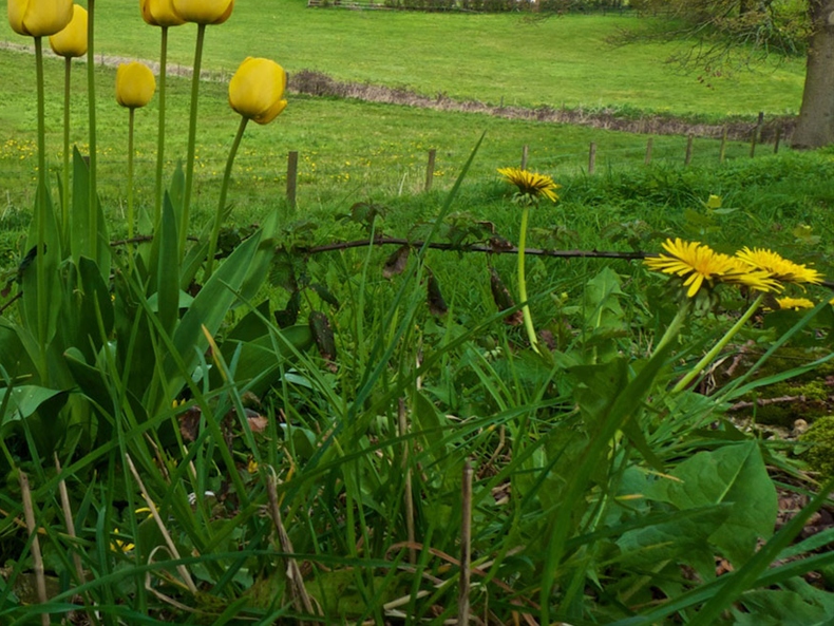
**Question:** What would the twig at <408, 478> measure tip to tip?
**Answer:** Maybe 118 mm.

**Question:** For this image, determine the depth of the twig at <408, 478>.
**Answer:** About 819 mm.

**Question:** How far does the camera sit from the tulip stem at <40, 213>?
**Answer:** I'd estimate 1064 mm.

